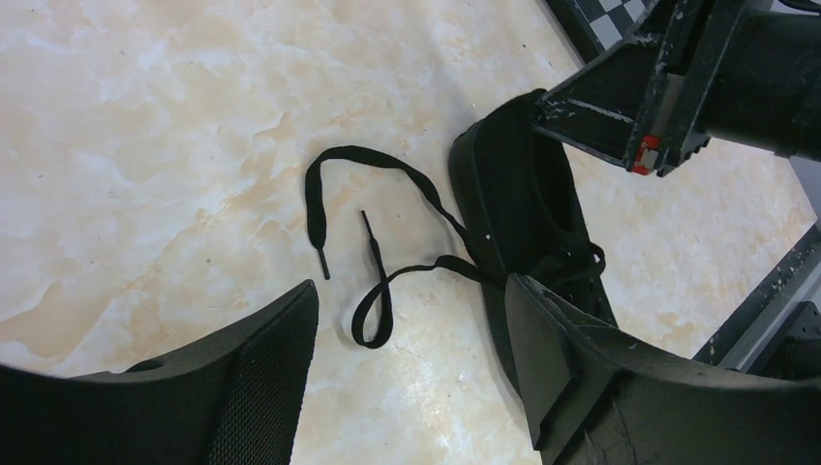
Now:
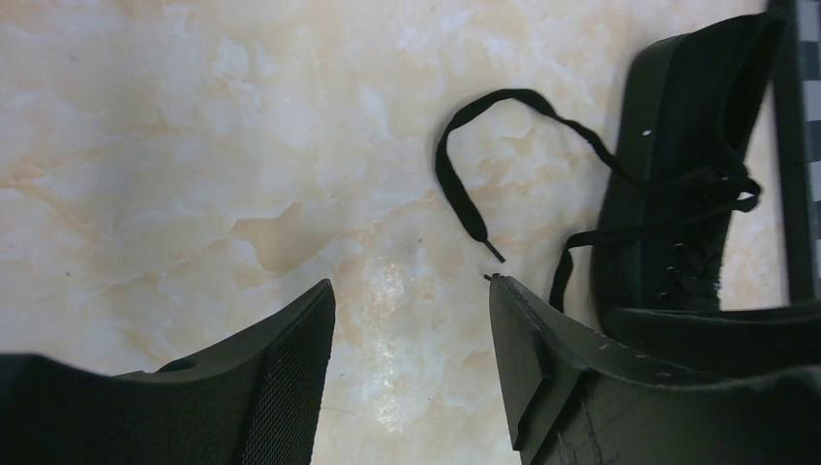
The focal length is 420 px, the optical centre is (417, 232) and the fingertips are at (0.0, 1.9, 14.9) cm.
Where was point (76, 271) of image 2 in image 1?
out of view
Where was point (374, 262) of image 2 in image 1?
[167, 299]
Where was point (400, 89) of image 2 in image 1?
[122, 137]
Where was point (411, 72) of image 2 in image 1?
[126, 118]
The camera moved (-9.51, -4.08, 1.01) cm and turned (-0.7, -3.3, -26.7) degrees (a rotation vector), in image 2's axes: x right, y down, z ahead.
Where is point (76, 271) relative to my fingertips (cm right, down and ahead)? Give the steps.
Same point in image 1: out of view, so can't triangulate
Depth by eye ≈ 15.4 cm
Right of the camera ≈ -12.7 cm
Down from the camera ≈ 1.5 cm
Offset = (right, down, depth) - fingertips = (-12.7, 1.5, 15.4) - (0.0, 1.9, 14.9) = (-12.7, -0.4, 0.5) cm
Between the fingers? no
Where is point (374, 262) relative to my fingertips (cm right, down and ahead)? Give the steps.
Same point in image 1: (167, 299)
Lens distortion: small
Corrected for the turn = (167, 299) rotated by (0.7, 3.3, 26.7) degrees = (196, 182)
Disparity in x = 196 - 374 = -178 px
Pixels from centre = 196 - 417 = -221 px
Depth = (focal length * move right - pixels from centre * move ahead) / disparity = (420 * (-9.51) - (-221) * 1.01) / (-178) = (-3994.2 - (-223.21)) / (-178) = -3770.99 / (-178) = 21.2 cm
Right of the camera = (x - centre x) * depth / focal length = (374 - 417) * 21.2 / 420 = -2.2 cm
Down from the camera = (y - centre y) * depth / focal length = (262 - 232) * 21.2 / 420 = 1.5 cm
Offset = (right, down, depth) - fingertips = (-2.2, 1.5, 21.2) - (0.0, 1.9, 14.9) = (-2.2, -0.4, 6.3) cm
Between the fingers? no
